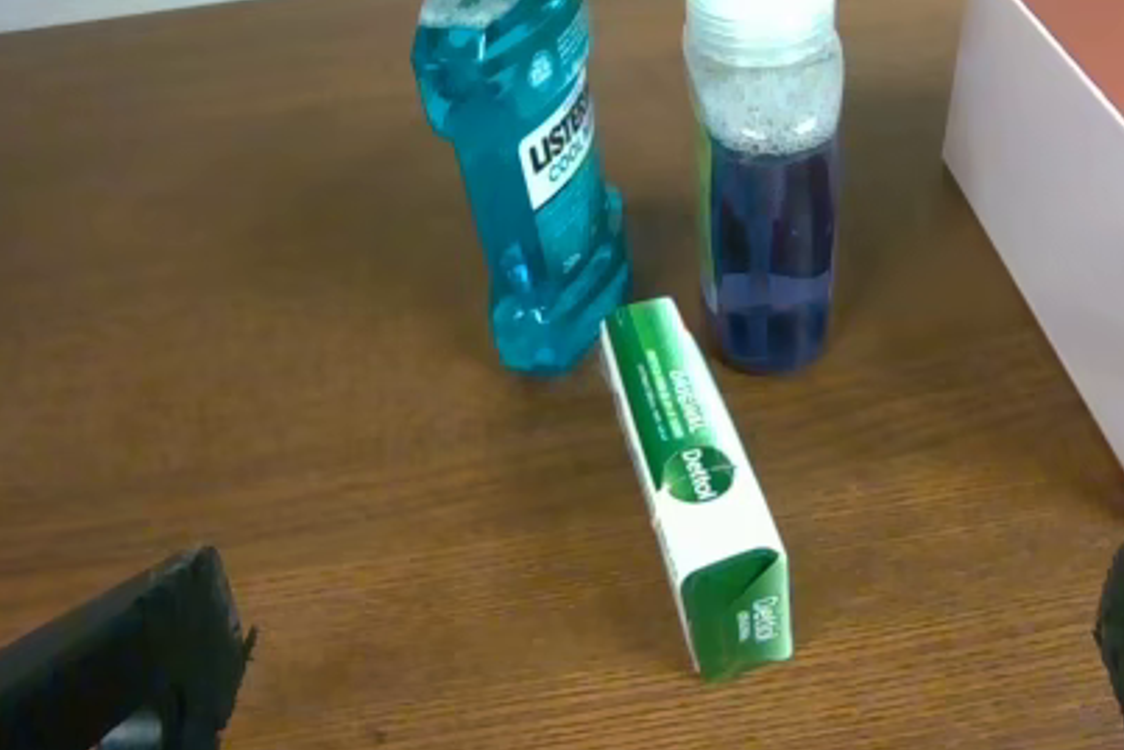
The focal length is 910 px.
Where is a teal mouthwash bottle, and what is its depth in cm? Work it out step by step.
Pixel: (500, 48)
Edge pixels: (424, 100), (584, 74)
Apparent size = √((584 − 424)² + (100 − 74)²) = 162 px
Physical size ≈ 4.6 cm
Distance = focal length × physical size ÷ apparent size = 910 × 4.6 ÷ 162 = 25.8 cm
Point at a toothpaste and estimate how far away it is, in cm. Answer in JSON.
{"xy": [698, 483], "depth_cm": 21.4}
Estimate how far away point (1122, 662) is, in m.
0.092
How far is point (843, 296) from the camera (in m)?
0.339
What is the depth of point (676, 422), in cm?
22.8
